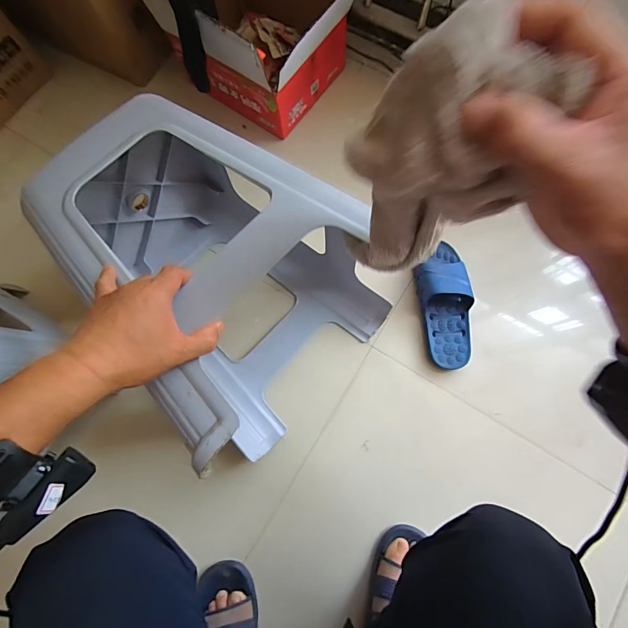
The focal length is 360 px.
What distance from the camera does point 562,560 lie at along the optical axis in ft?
1.060

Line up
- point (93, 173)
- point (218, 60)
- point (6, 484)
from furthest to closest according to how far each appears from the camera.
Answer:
point (218, 60), point (93, 173), point (6, 484)

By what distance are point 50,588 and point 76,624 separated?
1.73 inches

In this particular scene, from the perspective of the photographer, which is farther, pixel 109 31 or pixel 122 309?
pixel 109 31

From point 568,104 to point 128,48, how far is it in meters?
1.052

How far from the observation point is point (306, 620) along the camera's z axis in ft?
2.131

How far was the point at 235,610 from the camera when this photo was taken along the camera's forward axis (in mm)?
623

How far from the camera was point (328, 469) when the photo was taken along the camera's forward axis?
2.349ft

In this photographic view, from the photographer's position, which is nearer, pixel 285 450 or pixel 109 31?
pixel 285 450

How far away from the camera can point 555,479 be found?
62.7 centimetres

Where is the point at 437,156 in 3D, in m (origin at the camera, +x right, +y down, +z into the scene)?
(0.071, -0.091, 0.208)

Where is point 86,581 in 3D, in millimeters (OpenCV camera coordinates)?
(-236, 278, 375)

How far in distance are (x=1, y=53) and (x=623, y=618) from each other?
1.810 meters

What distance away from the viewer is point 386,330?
2.476ft

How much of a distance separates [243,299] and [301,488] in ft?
1.300

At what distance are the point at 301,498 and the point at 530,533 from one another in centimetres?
45.4

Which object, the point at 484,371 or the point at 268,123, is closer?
the point at 484,371

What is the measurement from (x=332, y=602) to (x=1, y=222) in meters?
1.260

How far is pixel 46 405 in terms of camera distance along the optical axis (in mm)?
273

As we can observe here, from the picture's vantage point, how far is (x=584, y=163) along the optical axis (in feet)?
0.573

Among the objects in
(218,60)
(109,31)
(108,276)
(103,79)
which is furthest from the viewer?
(103,79)

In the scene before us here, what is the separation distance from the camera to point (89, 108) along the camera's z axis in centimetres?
94.6

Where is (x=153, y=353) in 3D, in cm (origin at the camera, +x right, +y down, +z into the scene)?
(-14.7, 3.6, 33.2)
